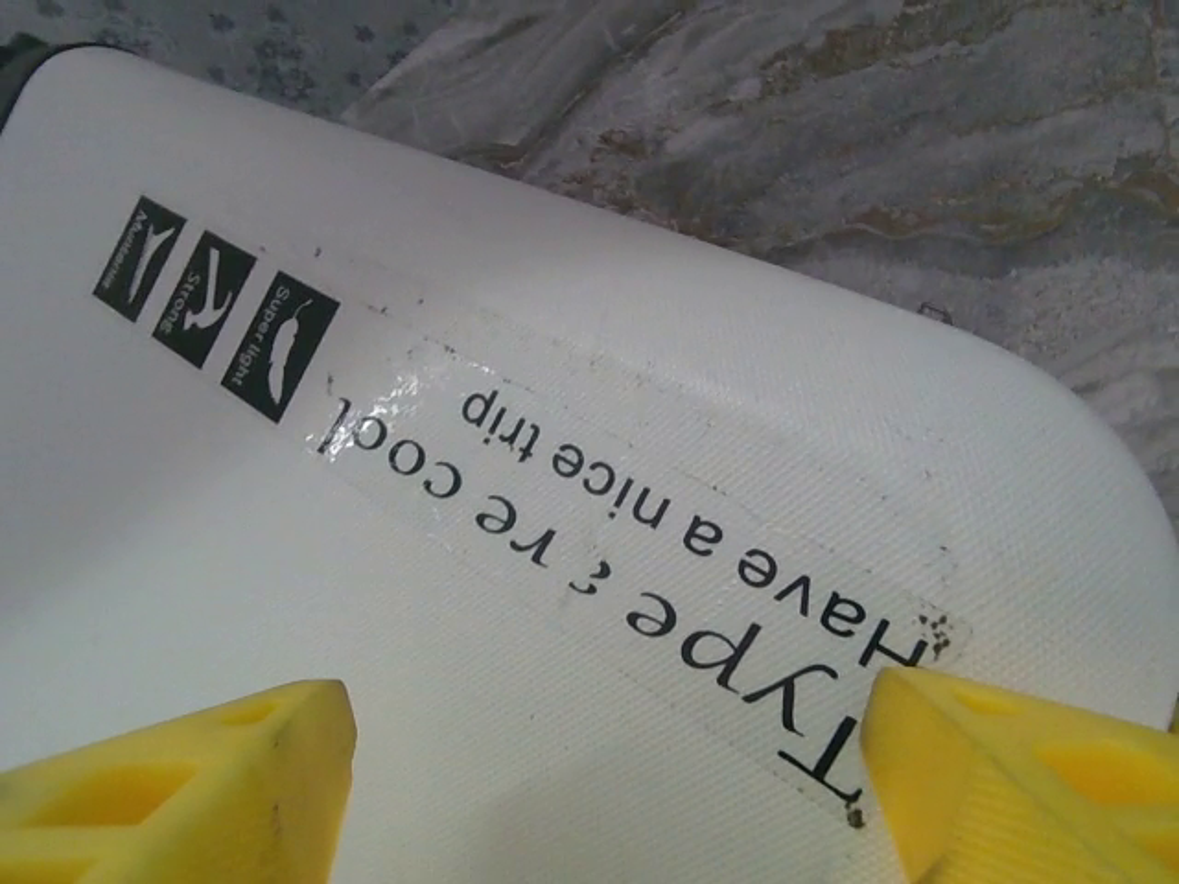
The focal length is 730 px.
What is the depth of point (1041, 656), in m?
0.102
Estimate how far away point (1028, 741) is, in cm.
6.9
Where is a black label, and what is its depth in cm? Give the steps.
Pixel: (288, 326)
Edge pixels: (248, 403), (309, 287)
Apparent size = sqrt((309 - 248)^2 + (403 - 287)^2) = 131 px
Real size ≈ 3.2 cm
Distance from the camera = focal length * real size / apparent size = 730 * 3.2 / 131 = 17.8 cm
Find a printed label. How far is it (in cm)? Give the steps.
Pixel: (153, 229)
Edge pixels: (113, 308), (163, 209)
Apparent size = sqrt((163 - 113)^2 + (308 - 209)^2) = 111 px
Real size ≈ 3.0 cm
Distance from the camera = focal length * real size / apparent size = 730 * 3.0 / 111 = 19.7 cm
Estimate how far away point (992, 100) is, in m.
0.310
